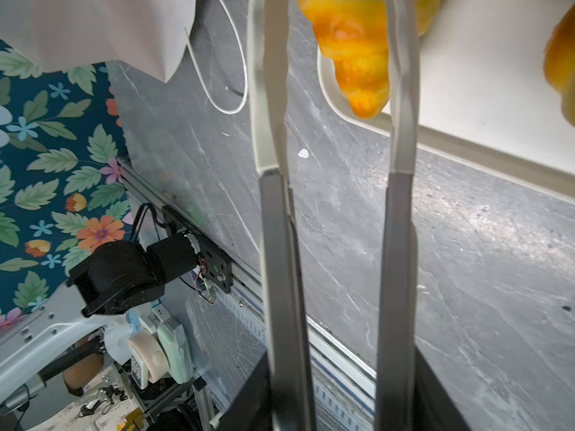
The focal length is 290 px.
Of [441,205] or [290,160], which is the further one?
[290,160]

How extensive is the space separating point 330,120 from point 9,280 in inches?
29.94

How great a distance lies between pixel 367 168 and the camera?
0.217m

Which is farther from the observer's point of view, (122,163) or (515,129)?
(122,163)

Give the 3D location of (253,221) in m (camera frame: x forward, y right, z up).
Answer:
(0.381, -0.039, -0.005)

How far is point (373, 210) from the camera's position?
0.227 m

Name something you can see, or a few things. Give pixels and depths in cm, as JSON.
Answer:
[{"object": "croissant", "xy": [350, 36], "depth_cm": 11.5}]

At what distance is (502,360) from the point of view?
18.9 cm

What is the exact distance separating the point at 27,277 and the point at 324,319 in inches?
26.61

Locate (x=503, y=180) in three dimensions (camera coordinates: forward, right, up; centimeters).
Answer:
(14.7, 12.7, 1.9)

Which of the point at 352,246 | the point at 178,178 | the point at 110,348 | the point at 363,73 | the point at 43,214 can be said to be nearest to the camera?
the point at 363,73

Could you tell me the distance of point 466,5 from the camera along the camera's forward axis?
128mm

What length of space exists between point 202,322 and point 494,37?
2.221 feet

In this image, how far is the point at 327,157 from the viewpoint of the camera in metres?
0.244

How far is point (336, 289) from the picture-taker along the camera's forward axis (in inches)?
11.90

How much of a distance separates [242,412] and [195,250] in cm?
45.7

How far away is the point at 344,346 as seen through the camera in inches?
12.91

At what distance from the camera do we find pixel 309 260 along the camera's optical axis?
32.0cm
